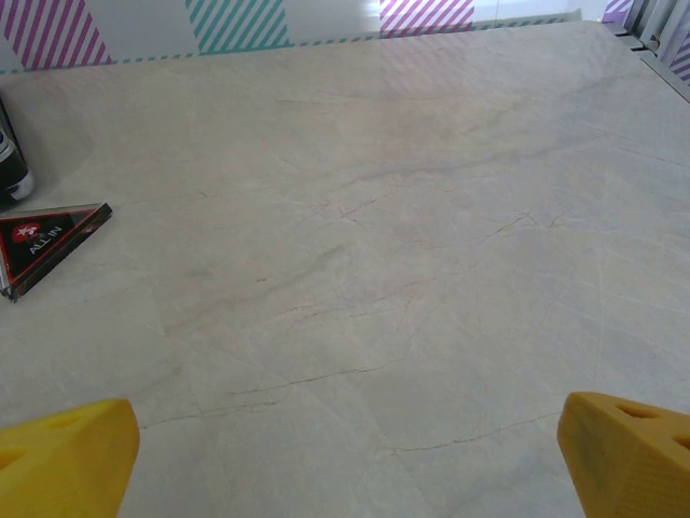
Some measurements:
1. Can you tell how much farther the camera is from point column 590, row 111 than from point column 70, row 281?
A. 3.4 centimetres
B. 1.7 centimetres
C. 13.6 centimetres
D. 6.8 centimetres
D
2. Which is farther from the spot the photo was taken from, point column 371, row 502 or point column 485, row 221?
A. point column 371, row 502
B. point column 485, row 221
B
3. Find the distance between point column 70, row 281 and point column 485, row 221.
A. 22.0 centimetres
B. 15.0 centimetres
A
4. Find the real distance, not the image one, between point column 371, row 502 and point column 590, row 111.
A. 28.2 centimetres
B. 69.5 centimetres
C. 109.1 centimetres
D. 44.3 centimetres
A
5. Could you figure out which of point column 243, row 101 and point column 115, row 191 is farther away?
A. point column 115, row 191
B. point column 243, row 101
B
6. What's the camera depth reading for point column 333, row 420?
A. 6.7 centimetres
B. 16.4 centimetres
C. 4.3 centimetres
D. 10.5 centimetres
B
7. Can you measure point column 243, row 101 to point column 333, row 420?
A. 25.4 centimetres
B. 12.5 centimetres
A
